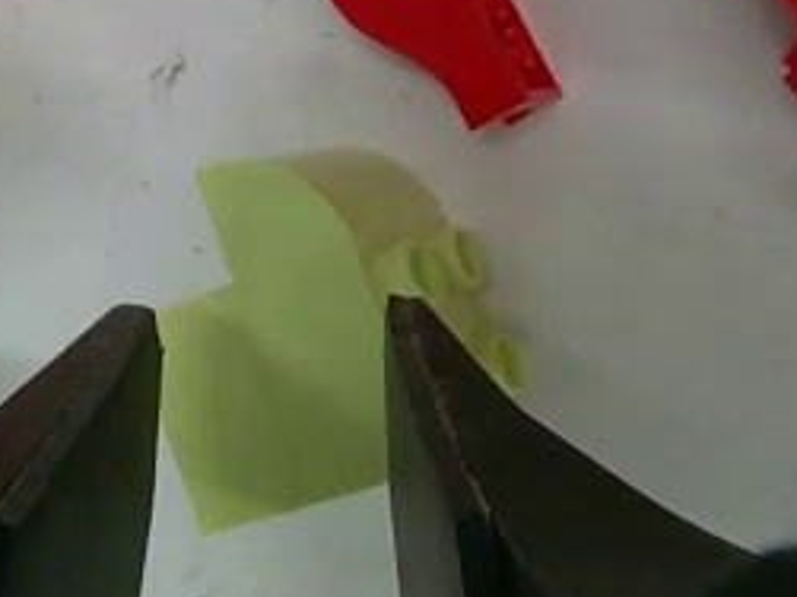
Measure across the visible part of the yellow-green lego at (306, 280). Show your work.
Actual size ≈ 4.4 cm
Endpoints: (270, 160), (370, 488)
Size in pixels = sqrt((370 - 270)^2 + (488 - 160)^2) = 343 px
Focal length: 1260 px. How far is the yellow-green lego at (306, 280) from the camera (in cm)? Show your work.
Distance = focal length * actual size / size in pixels = 1260 * 4.4 / 343 = 16.2 cm
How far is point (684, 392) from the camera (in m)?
0.172
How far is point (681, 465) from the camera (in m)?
0.173
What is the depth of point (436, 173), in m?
0.187
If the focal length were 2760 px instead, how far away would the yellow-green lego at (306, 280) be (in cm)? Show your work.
Distance = focal length * actual size / size in pixels = 2760 * 4.4 / 343 = 35.4 cm
